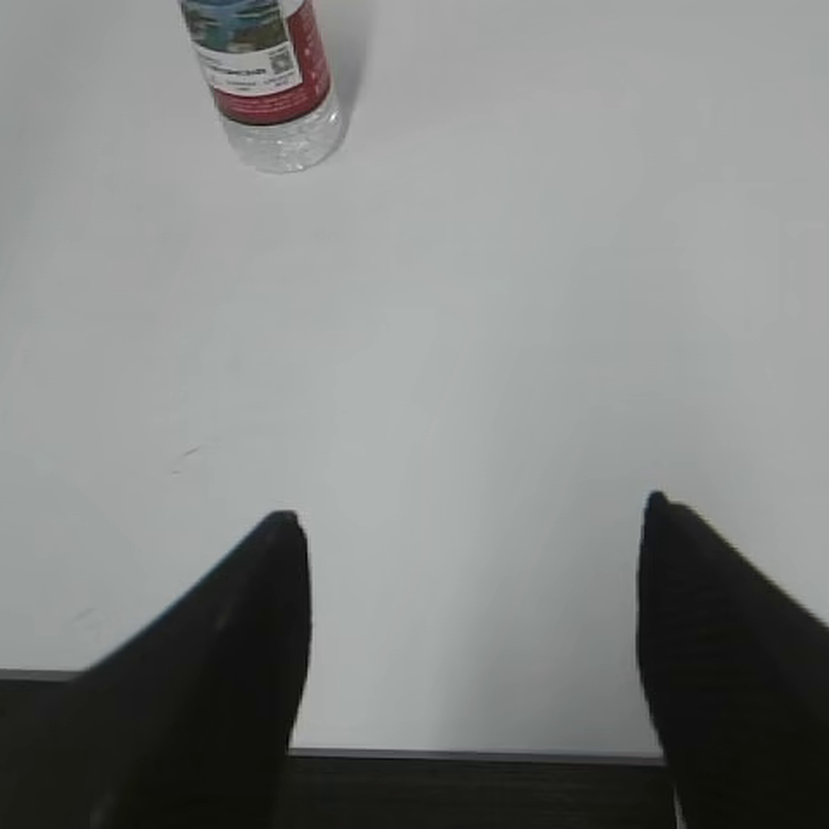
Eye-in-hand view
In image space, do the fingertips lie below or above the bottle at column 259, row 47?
below
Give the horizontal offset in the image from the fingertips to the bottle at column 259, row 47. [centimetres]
left by 9.4
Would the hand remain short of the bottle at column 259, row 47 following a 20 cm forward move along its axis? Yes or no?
yes
